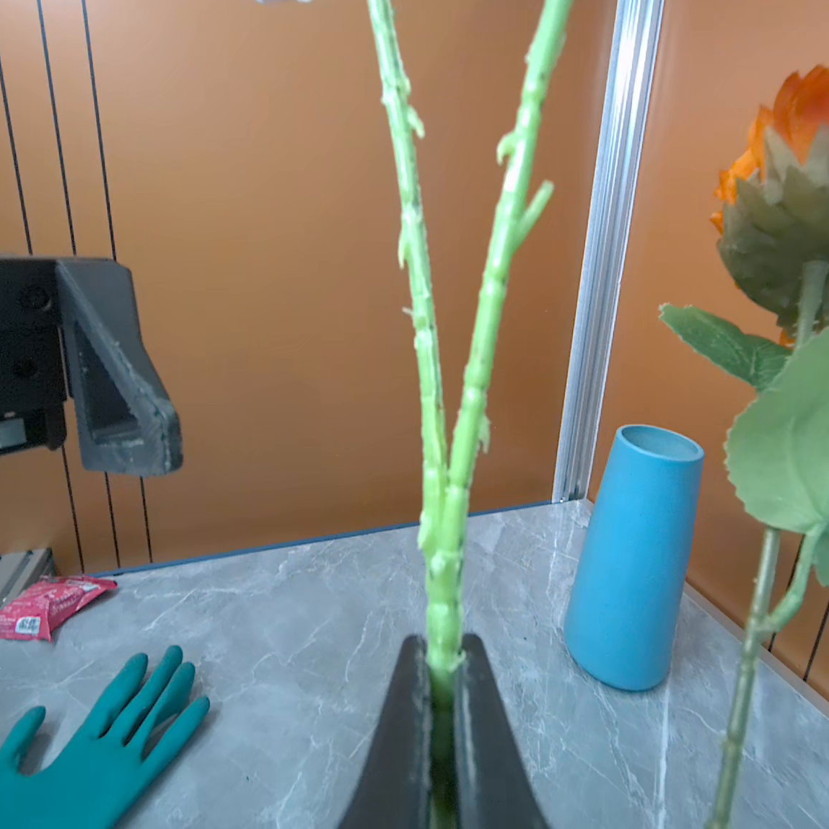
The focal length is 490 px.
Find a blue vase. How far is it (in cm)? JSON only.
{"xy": [635, 560], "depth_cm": 41.0}
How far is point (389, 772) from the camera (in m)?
0.063
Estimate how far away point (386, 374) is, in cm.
67.1
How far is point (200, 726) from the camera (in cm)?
38.8
